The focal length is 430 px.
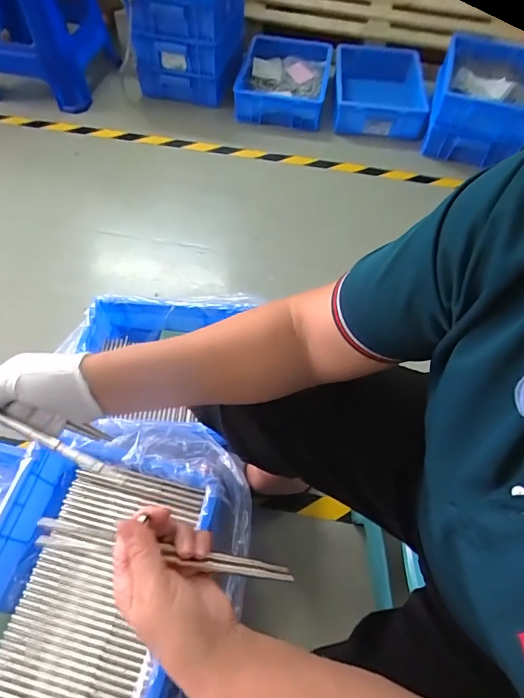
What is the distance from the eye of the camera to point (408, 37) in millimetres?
1440

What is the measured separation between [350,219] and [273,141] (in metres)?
0.365

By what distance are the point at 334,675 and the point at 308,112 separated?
1483 millimetres

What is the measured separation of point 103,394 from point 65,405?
36 millimetres

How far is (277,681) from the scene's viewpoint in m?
0.295

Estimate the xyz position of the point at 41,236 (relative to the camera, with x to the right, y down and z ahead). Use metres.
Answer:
(-0.615, -0.315, 1.198)

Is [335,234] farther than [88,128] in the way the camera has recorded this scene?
No

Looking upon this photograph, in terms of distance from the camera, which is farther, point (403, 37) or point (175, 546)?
point (403, 37)

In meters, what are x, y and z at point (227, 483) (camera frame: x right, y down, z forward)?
(-0.059, 0.228, 0.725)

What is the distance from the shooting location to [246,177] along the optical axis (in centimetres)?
134.6

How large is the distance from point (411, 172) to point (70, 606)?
4.598ft

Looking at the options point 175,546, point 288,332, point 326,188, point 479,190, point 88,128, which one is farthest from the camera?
point 88,128

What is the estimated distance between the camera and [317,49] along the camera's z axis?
57.00 inches

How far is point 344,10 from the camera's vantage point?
1.501m

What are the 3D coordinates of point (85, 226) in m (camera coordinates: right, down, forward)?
(-0.489, -0.341, 1.192)

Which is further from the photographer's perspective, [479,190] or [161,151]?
[161,151]

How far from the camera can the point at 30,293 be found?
1.161 m

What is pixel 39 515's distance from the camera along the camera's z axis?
2.208 ft

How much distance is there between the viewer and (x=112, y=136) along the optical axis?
144.0 cm

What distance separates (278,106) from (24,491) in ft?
4.349

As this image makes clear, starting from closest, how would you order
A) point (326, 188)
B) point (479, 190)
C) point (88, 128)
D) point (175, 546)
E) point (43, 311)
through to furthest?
point (479, 190) → point (175, 546) → point (43, 311) → point (326, 188) → point (88, 128)

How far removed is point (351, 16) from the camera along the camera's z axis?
4.900 feet

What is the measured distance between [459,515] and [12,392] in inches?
14.38
